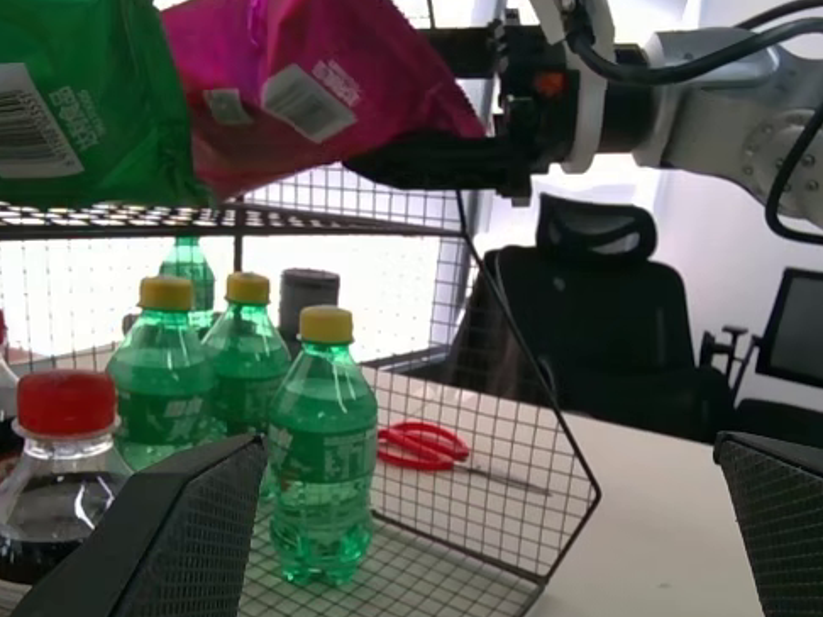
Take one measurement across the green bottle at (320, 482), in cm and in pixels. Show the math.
True size ≈ 15.8 cm
Endpoints: (316, 579), (328, 306)
Apparent size = √((328 − 316)² + (579 − 306)²) = 273 px
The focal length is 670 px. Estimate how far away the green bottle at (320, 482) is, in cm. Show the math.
Distance from the camera = focal length × true size ÷ apparent size = 670 × 15.8 ÷ 273 = 38.8 cm
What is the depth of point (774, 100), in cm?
28.6
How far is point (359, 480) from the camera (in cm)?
37.8
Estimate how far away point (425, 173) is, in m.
0.301
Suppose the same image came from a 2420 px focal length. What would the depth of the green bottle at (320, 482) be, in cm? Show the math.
Distance from the camera = focal length × true size ÷ apparent size = 2420 × 15.8 ÷ 273 = 140.1 cm
